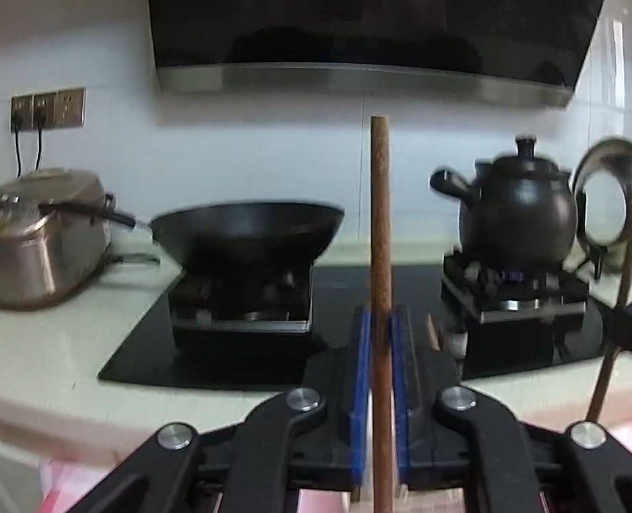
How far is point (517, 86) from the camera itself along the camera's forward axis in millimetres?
754

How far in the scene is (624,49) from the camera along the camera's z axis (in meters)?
0.806

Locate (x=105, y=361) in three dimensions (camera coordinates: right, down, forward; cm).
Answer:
(-28.5, 14.3, 49.6)

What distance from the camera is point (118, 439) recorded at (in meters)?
0.387

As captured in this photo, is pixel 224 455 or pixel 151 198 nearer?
pixel 224 455

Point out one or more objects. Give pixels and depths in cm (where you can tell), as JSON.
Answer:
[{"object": "brown wooden chopstick", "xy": [381, 244]}, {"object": "wok", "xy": [247, 231]}, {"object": "rice cooker", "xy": [40, 244], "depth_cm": 59.1}]

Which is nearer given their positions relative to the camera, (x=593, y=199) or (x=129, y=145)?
(x=593, y=199)

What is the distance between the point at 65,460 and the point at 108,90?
783 millimetres

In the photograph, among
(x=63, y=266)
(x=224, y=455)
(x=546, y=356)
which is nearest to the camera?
(x=224, y=455)

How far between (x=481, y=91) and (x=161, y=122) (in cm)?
70.7

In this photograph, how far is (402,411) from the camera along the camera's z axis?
3.13 inches

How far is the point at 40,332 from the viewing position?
546 millimetres

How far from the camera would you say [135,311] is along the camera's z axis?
25.58 inches

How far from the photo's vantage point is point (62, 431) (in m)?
0.389

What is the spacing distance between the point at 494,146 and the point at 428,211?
22.4cm

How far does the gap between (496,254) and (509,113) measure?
0.459 meters

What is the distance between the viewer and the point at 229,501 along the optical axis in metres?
0.056

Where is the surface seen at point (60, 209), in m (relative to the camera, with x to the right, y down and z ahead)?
(-0.419, -0.065, 0.584)
